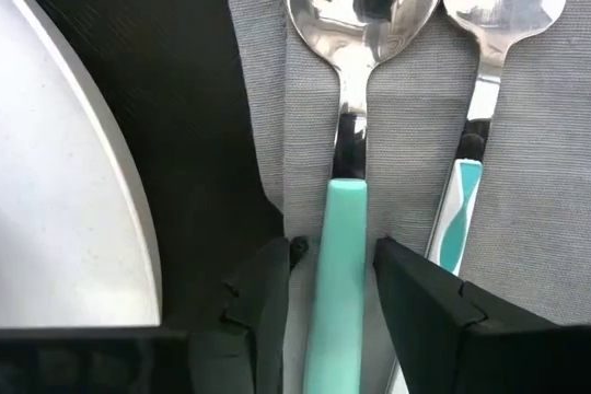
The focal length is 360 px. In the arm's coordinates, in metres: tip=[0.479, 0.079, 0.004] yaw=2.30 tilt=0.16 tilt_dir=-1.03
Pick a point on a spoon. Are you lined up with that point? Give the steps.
Spoon: at (344, 236)
Going straight down, the gripper lands at: (340, 256)
Error right in the image ≈ 0.002 m
Error up in the image ≈ 0.009 m
Image right, in the arm's axes = (cos(yaw), sin(yaw)) = (cos(2.30), sin(2.30)) = (-0.666, 0.746)
Image up, in the arm's axes = (-sin(yaw), cos(yaw)) = (-0.746, -0.666)
Move = error right × image right + error up × image up = 0.002 × (-0.666, 0.746) + 0.009 × (-0.746, -0.666) = (-0.008, -0.005) m
Target = tip + move = (0.479, 0.079) + (-0.008, -0.005) = (0.471, 0.074) m
Length of the move = √((-0.008)² + (-0.005)²) = 0.009 m
Lined up (within 0.02 m)? 0.009 < 0.02, so yes
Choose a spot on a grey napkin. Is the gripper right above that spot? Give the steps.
Grey napkin: at (571, 164)
Going straight down, the gripper lands at: (340, 256)
Error right in the image ≈ 0.062 m
Error up in the image ≈ 0.030 m
Image right, in the arm's axes = (cos(yaw), sin(yaw)) = (cos(2.30), sin(2.30)) = (-0.666, 0.746)
Image up, in the arm's axes = (-sin(yaw), cos(yaw)) = (-0.746, -0.666)
Move = error right × image right + error up × image up = 0.062 × (-0.666, 0.746) + 0.030 × (-0.746, -0.666) = (-0.064, 0.026) m
Target = tip + move = (0.479, 0.079) + (-0.064, 0.026) = (0.415, 0.105) m
Length of the move = √((-0.064)² + 0.026²) = 0.069 m
Lined up (within 0.02 m)? 0.069 ≥ 0.02, so no
